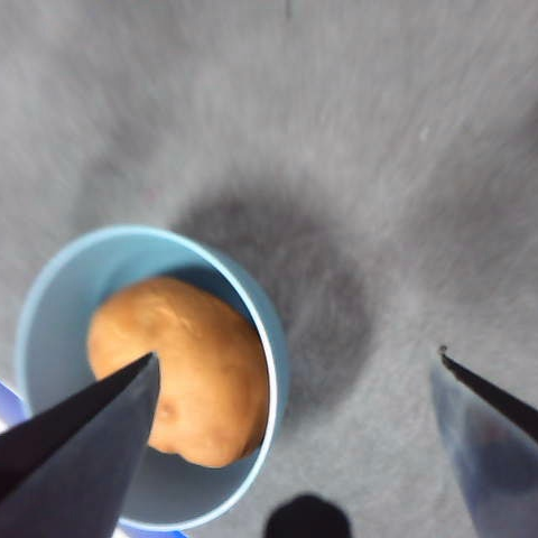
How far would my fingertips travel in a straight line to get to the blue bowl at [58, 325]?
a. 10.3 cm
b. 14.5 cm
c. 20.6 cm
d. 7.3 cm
b. 14.5 cm
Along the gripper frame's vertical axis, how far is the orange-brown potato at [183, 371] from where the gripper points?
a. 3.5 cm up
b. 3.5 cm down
b. 3.5 cm down
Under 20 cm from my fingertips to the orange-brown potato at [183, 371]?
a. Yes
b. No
a. Yes
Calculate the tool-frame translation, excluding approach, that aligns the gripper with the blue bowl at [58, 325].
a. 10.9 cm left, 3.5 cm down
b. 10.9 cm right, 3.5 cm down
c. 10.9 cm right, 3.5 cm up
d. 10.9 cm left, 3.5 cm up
a. 10.9 cm left, 3.5 cm down
